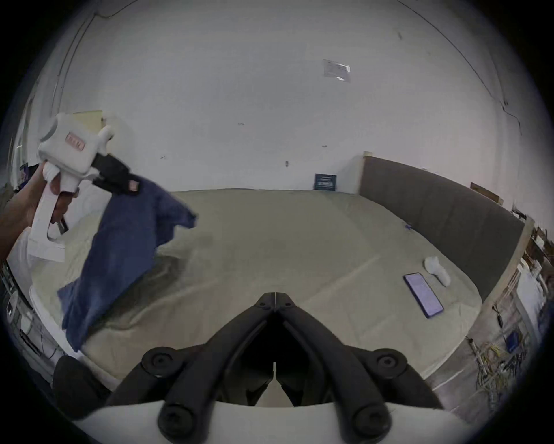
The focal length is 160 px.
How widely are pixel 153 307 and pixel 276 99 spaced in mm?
1258

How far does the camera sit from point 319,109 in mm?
967

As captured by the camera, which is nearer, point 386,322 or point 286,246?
point 386,322

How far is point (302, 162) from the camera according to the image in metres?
1.139

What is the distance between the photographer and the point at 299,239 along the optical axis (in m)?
0.567

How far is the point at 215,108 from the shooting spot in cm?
92.1

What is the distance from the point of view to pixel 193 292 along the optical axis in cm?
33.5

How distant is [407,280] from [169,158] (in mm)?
1548

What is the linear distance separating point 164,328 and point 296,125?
1242 mm

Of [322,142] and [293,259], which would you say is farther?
[322,142]

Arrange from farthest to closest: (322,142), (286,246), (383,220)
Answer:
1. (322,142)
2. (383,220)
3. (286,246)

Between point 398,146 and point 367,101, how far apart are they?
479 millimetres

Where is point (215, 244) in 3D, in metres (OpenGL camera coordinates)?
(-0.202, -0.072, -0.516)

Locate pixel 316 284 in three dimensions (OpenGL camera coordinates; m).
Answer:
(0.098, -0.155, -0.383)

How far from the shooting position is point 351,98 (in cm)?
92.0

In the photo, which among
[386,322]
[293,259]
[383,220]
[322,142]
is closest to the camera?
[386,322]

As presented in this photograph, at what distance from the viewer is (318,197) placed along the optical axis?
102.3 cm

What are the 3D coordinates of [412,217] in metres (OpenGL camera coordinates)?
(0.648, 0.025, -0.610)

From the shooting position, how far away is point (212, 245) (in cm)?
50.5

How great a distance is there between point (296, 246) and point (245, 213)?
1.081 ft

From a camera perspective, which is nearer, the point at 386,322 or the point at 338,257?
the point at 386,322

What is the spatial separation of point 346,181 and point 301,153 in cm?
42.9

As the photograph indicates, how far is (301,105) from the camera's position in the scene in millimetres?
952
